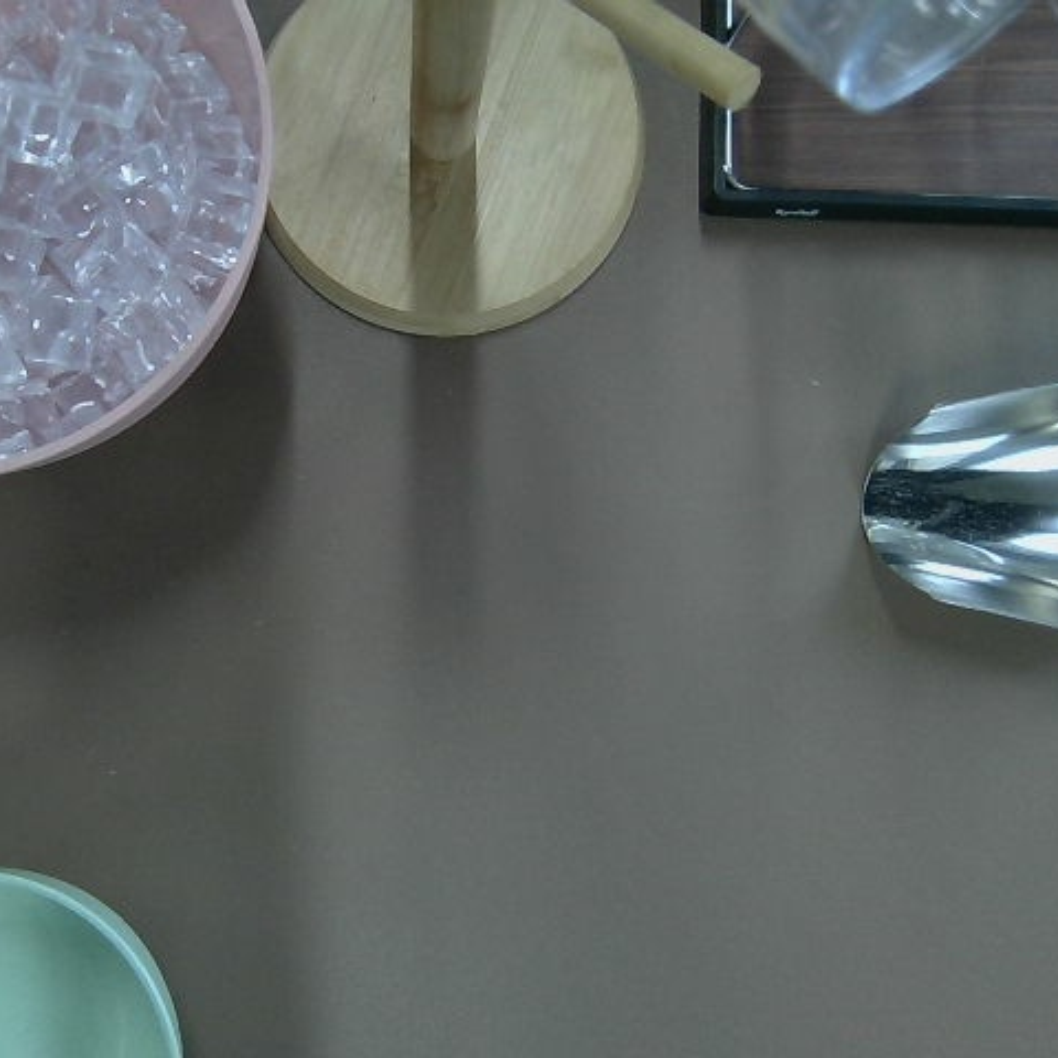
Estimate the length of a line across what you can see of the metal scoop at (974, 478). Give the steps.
True size: about 7.5 cm
Edges: (974, 400), (974, 607)
Size in pixels = 607 - 400 = 207 px
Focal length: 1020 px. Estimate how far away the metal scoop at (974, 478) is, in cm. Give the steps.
Distance = focal length * true size / size in pixels = 1020 * 7.5 / 207 = 37.0 cm
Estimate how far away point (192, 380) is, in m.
0.39
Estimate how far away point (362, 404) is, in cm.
38.5
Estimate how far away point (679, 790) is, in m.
0.37
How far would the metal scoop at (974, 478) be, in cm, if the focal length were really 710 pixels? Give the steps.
Distance = focal length * true size / size in pixels = 710 * 7.5 / 207 = 25.7 cm
